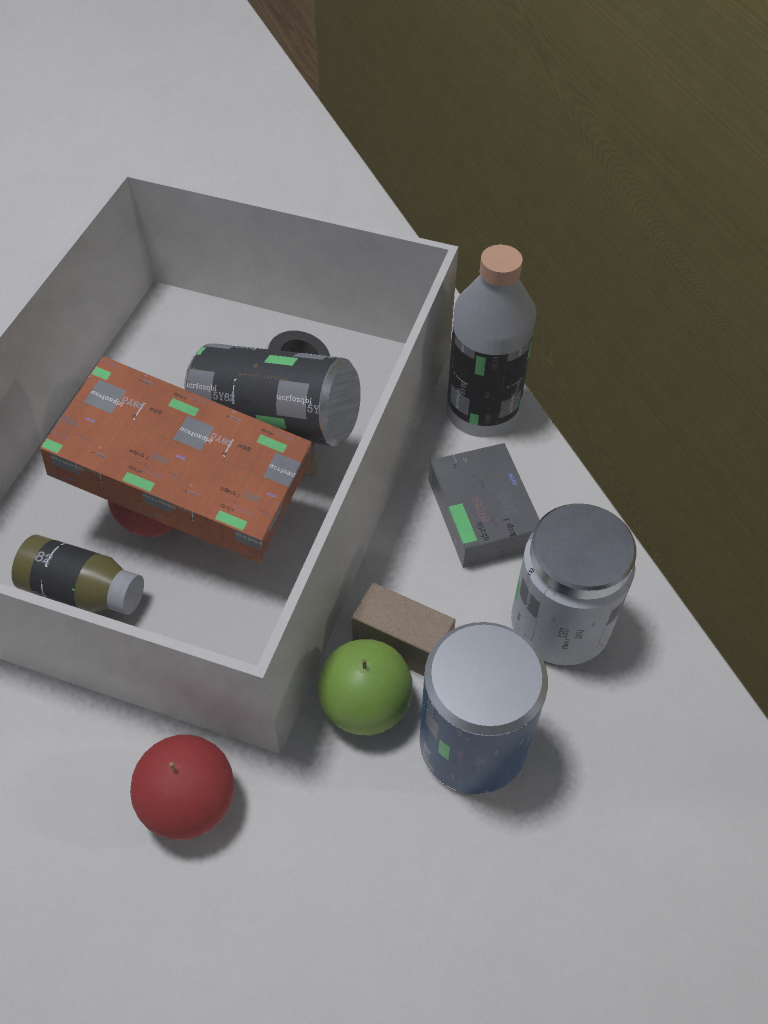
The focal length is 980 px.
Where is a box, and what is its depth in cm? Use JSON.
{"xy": [400, 625], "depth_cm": 68.0}
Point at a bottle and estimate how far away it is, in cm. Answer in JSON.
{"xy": [490, 346], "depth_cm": 73.9}
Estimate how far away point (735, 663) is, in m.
1.246
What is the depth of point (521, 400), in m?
0.823
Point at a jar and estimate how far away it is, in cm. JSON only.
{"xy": [573, 582], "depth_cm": 62.0}
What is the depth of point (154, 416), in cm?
70.3
